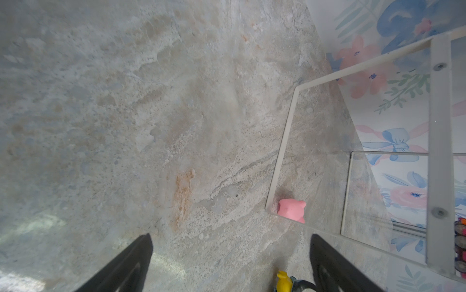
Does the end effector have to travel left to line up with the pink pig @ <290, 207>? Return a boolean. False
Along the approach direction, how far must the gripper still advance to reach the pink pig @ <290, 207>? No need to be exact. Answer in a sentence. Measured along the approach axis, the fingertips are short of the pink pig @ <290, 207> by 11 cm.
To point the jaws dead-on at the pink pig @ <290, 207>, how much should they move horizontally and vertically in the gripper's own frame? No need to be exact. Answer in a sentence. In the gripper's own frame, pointing the fingers straight at the pink pig @ <290, 207> calls for a shift of 9 cm right and 9 cm down.
